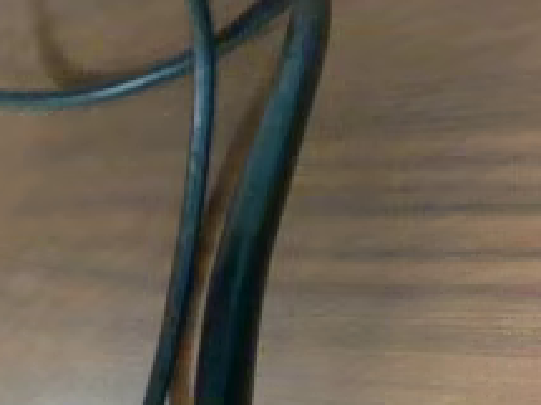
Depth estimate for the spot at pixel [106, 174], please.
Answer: 0.248 metres
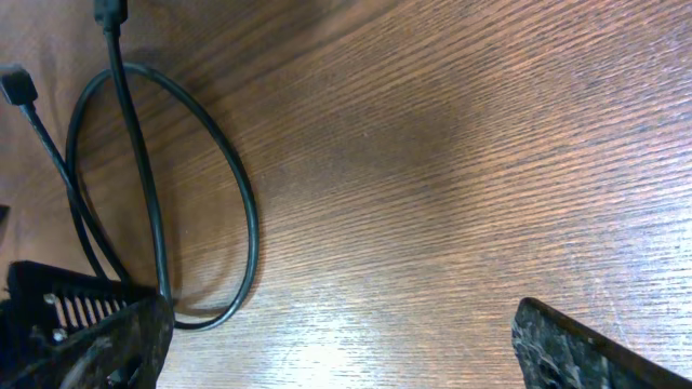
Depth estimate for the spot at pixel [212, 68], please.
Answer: 0.184 metres
